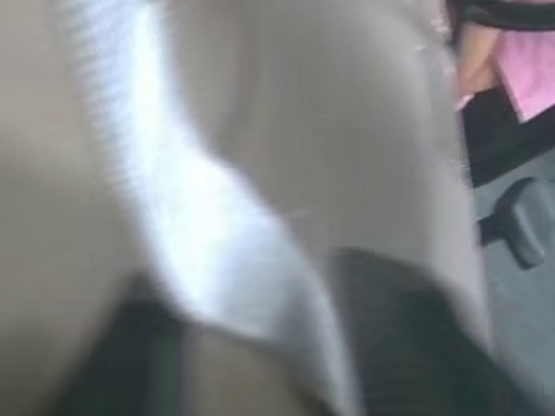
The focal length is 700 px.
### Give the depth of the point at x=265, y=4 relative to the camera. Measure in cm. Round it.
Close to 20 cm.

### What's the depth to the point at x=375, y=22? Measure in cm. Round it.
Approximately 26 cm.

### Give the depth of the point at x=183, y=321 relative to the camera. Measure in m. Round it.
Looks like 0.08 m.

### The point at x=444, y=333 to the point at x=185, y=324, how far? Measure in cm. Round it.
Roughly 3 cm.

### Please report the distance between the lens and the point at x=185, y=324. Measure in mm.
Its depth is about 77 mm.

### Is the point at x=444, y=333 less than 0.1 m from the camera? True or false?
True

